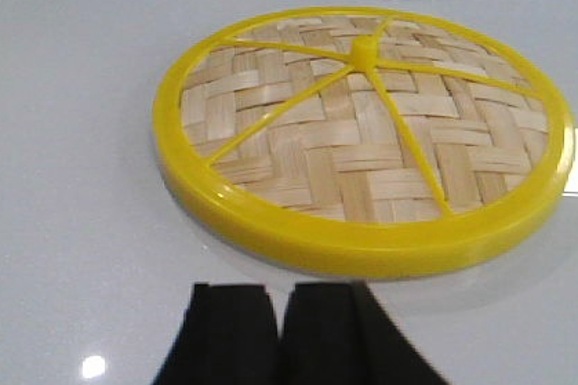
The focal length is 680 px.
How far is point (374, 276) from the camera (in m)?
0.294
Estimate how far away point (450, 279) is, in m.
0.296
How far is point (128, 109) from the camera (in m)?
0.392
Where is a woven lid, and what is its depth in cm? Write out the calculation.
Pixel: (362, 134)
Edge pixels: (156, 142), (574, 142)
Size in the image = 574 − 156 = 418 px
Actual size ≈ 20.9 cm
Depth = focal length × actual size / size in the image = 680 × 20.9 / 418 = 34.0 cm
